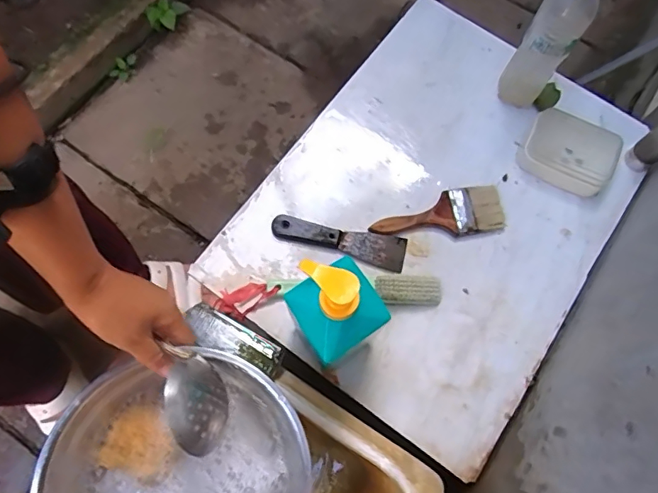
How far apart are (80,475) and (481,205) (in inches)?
22.81

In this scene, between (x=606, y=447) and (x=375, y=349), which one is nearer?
(x=606, y=447)

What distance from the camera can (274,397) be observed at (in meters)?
0.496

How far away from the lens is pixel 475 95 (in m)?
0.767

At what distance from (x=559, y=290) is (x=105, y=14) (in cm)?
120.2

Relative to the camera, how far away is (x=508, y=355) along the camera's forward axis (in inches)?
25.49

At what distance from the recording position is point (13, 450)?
964 millimetres

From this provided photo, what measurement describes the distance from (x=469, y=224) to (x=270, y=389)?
1.188 feet

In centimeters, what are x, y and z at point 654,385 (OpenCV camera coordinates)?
(25.0, 10.7, 37.3)

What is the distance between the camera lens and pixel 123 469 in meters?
0.516

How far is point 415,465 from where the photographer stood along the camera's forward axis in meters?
0.562

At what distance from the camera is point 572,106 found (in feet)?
2.560

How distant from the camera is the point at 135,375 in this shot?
1.716 feet

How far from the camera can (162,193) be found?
112.7 cm

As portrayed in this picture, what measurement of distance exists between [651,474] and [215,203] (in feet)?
3.165

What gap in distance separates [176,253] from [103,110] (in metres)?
0.424

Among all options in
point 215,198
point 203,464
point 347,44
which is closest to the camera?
point 203,464

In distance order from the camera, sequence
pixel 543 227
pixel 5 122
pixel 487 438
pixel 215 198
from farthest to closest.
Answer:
pixel 215 198, pixel 543 227, pixel 487 438, pixel 5 122

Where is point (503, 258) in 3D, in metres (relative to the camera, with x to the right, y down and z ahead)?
(0.246, 0.017, 0.692)

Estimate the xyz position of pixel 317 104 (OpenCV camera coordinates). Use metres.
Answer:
(-0.027, -0.345, 1.201)

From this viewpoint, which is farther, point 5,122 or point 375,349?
point 375,349

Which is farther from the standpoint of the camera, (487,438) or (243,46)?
(243,46)

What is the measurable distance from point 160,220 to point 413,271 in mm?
659
